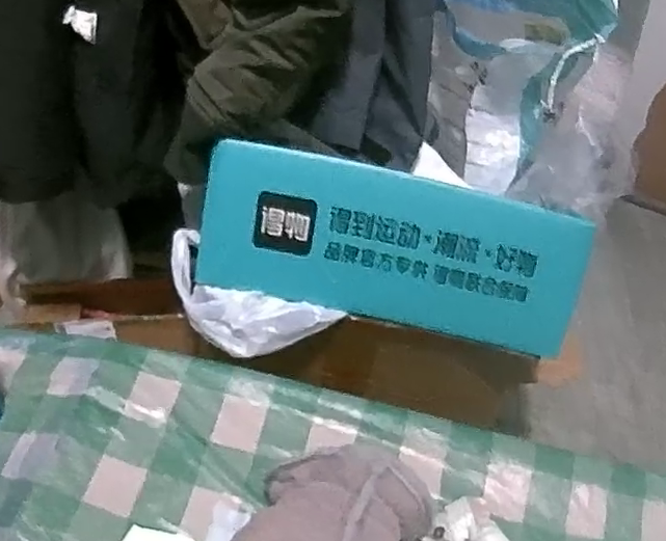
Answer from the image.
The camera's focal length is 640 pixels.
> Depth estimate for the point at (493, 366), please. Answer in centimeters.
The point at (493, 366) sits about 62.8 centimetres away.
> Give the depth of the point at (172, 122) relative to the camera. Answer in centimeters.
64.7 centimetres, roughly.
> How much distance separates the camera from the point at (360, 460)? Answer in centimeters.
The camera is 31.6 centimetres from the point at (360, 460).
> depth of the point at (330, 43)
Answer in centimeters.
About 51.2 centimetres from the camera.
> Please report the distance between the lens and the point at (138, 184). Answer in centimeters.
The camera is 63.8 centimetres from the point at (138, 184).
